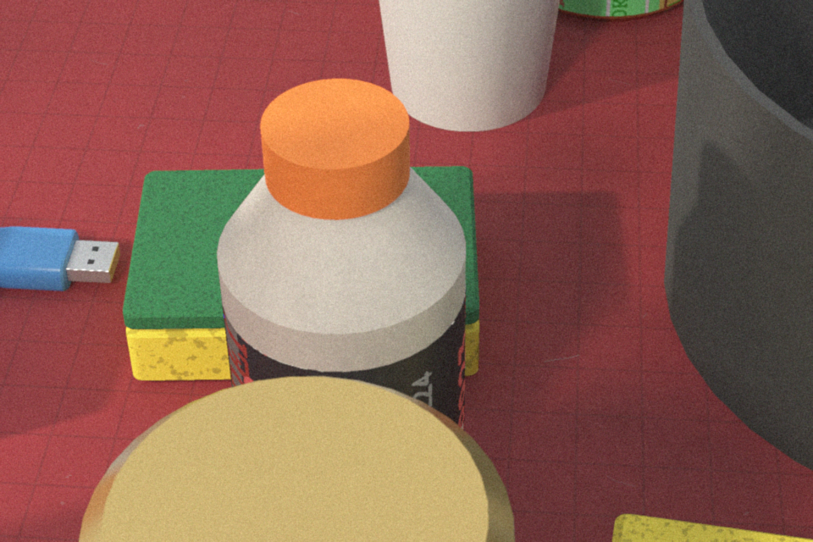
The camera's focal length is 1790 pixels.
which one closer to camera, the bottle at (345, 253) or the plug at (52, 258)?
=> The bottle is closest.
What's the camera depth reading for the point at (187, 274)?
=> 0.454 m.
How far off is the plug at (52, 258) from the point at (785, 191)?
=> About 0.200 m apart.
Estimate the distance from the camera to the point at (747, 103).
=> Close to 0.391 m.
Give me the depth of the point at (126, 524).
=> Maybe 0.268 m.
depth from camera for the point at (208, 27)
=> Roughly 0.580 m.
